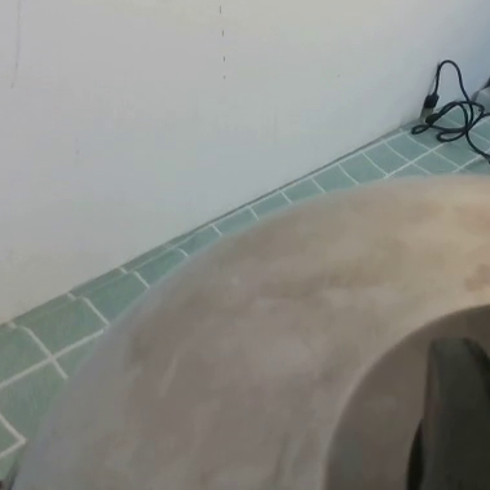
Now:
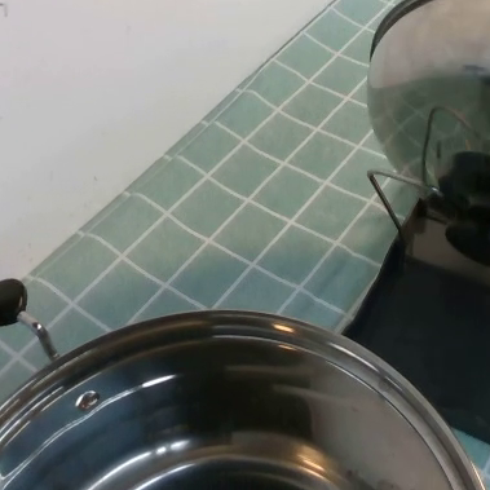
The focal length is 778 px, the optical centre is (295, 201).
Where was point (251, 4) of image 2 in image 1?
[206, 164]
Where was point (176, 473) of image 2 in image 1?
out of view
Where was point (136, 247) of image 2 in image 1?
[4, 389]
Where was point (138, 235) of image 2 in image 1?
[11, 376]
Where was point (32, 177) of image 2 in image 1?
out of view
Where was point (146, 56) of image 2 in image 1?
[85, 184]
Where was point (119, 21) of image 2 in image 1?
[69, 140]
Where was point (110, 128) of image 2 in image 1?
[20, 248]
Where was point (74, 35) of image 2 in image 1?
[17, 140]
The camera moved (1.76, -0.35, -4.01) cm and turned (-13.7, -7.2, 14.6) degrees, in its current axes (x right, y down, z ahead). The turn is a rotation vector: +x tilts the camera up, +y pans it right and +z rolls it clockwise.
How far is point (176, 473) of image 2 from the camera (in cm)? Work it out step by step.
Match in image 1: out of view, so can't triangulate
Depth ≈ 43.6 cm
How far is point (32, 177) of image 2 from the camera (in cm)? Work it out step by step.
Match in image 1: out of view, so can't triangulate
Depth ≈ 49.3 cm
